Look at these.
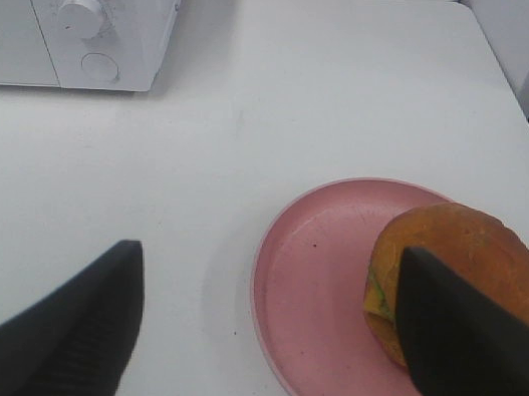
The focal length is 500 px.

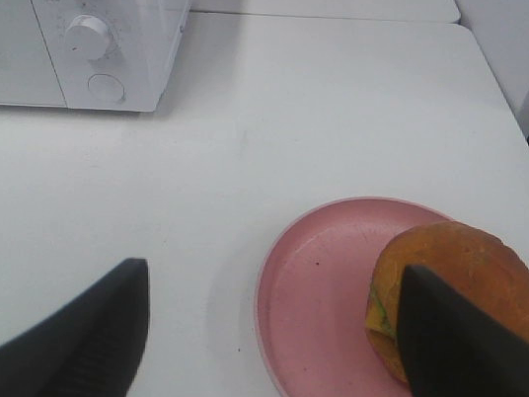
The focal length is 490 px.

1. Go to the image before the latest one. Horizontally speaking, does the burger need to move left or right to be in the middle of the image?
left
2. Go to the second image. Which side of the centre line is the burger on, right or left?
right
